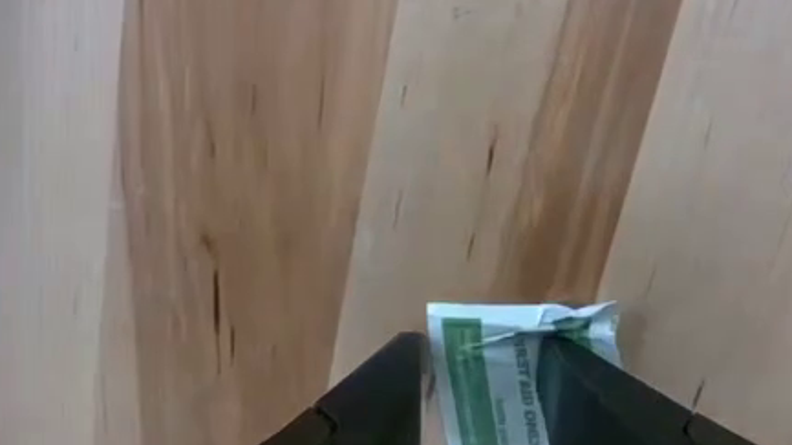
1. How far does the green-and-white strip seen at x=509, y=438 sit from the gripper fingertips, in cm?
1.4 centimeters.
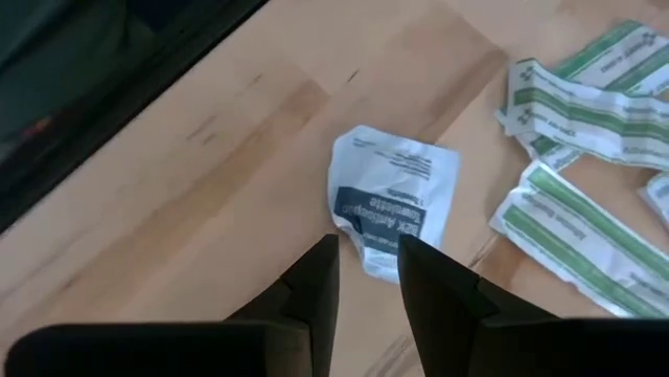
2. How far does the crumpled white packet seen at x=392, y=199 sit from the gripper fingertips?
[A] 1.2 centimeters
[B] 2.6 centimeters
[B] 2.6 centimeters
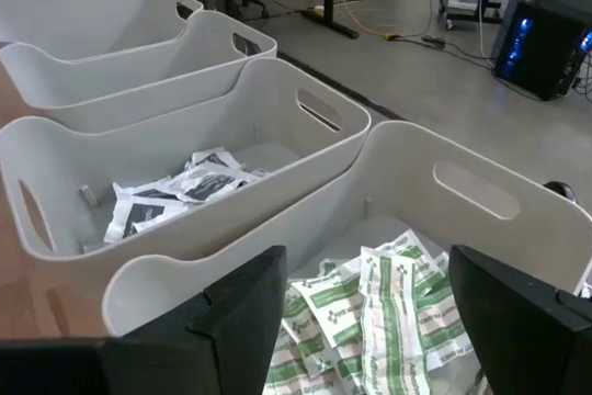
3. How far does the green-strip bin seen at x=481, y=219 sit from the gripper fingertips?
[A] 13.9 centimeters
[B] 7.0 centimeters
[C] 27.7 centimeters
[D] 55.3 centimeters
[A] 13.9 centimeters
